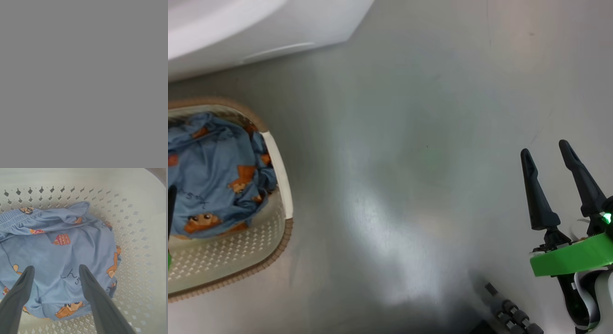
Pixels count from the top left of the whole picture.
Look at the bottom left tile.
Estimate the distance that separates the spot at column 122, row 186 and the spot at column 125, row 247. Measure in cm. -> The direct distance between the spot at column 122, row 186 and the spot at column 125, row 247 works out to 9.3 cm.
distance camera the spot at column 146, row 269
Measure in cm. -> The z-distance from the camera to the spot at column 146, row 269 is 17.8 cm.
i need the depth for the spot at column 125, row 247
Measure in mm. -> The z-distance from the camera to the spot at column 125, row 247 is 192 mm.
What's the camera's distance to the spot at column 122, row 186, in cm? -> In this image, the depth of the spot at column 122, row 186 is roughly 12.9 cm.
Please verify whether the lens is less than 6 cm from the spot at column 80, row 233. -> No
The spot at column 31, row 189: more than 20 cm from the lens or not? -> No
